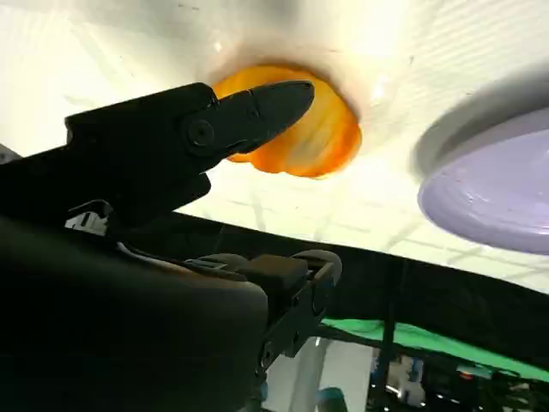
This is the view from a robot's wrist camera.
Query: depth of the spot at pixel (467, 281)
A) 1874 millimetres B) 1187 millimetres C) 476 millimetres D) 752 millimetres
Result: D)
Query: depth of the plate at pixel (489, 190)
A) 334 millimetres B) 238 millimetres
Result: B)
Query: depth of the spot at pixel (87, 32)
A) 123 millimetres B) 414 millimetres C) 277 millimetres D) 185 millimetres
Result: D)
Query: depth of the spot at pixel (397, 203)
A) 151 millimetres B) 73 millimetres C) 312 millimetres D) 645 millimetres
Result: C)
